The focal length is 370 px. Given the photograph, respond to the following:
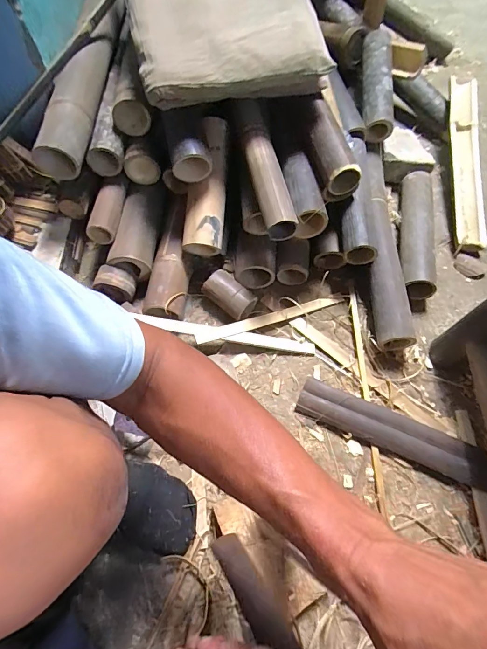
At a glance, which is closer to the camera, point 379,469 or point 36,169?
point 379,469

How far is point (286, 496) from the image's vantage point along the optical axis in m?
0.25

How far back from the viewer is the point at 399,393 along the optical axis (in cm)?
63.2

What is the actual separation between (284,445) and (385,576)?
0.323 ft

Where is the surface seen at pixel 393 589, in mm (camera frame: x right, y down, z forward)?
(84, 149, 205)

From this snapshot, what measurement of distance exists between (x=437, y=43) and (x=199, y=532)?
4.273 feet

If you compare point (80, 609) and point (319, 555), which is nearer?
point (319, 555)

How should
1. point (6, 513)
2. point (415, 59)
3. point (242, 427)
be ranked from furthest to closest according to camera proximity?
point (415, 59) → point (242, 427) → point (6, 513)

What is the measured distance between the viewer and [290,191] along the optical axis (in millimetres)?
609

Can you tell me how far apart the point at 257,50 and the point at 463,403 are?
0.68 m

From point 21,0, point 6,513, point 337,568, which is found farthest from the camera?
point 21,0

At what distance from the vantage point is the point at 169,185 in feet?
2.37

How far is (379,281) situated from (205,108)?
431 millimetres

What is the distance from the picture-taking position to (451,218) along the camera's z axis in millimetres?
806

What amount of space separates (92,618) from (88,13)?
3.133 ft

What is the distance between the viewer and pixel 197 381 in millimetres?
300

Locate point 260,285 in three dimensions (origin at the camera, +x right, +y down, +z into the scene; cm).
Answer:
(3.4, -7.7, 71.3)

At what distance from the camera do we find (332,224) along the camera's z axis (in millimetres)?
746

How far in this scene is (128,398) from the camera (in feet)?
0.97

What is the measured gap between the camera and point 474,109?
0.84 m

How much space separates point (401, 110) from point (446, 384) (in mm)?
669

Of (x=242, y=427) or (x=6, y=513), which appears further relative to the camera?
(x=242, y=427)

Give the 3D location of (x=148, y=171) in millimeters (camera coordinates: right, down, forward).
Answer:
(-180, -288, 690)
